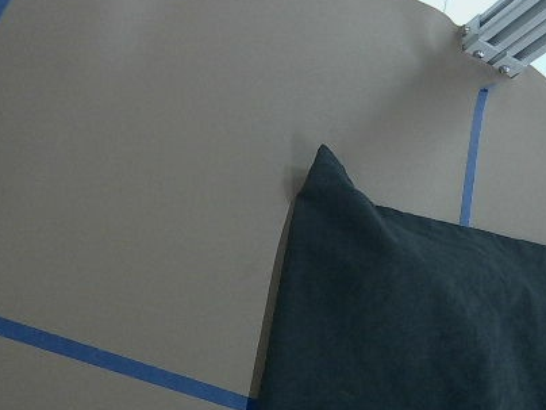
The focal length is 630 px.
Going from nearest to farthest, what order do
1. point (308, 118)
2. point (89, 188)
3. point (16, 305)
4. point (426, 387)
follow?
point (16, 305) → point (89, 188) → point (426, 387) → point (308, 118)

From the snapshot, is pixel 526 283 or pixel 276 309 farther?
pixel 526 283

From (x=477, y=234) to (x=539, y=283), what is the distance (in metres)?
0.074

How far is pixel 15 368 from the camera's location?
366mm

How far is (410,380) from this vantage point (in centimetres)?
45.9

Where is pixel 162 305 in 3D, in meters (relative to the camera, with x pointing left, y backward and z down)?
(0.071, -0.411, 0.065)

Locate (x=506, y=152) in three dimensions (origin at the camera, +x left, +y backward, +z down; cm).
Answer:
(-21.8, -58.1, -4.9)

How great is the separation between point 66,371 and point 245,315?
0.118 meters

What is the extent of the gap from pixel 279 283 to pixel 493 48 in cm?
31.7

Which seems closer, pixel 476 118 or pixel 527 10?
pixel 527 10

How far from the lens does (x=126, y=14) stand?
46.9 cm

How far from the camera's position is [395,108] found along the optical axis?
0.544 m

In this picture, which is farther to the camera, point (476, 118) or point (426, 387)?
point (476, 118)

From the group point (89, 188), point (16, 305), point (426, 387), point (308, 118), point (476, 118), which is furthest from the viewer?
point (476, 118)

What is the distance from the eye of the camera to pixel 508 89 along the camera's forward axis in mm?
610

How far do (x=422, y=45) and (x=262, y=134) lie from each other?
20.1 cm

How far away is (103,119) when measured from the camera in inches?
17.13

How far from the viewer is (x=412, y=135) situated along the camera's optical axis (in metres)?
0.543

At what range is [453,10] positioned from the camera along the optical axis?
77.5 centimetres

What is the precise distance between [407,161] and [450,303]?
124 mm

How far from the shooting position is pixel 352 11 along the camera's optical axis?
1.840 feet

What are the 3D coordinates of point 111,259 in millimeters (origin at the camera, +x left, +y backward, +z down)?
(103, -407, 35)

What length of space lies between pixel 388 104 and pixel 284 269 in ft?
0.612
